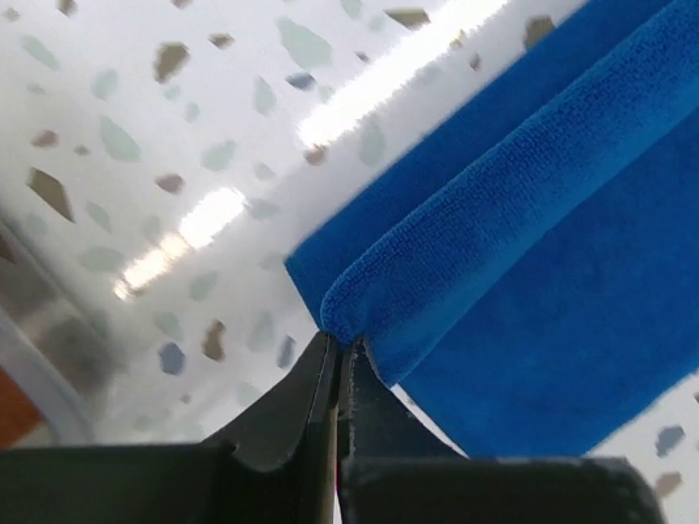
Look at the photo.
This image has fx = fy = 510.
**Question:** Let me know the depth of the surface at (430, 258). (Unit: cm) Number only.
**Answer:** 14.7

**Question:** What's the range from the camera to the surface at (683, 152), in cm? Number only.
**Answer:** 21.8

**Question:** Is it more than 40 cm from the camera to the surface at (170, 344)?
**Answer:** no

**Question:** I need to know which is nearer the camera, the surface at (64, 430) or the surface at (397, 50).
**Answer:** surface at (64, 430)

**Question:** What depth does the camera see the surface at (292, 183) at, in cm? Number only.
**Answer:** 22.9

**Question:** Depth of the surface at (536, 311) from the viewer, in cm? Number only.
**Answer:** 23.3

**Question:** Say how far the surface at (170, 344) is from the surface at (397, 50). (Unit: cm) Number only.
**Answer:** 16.9

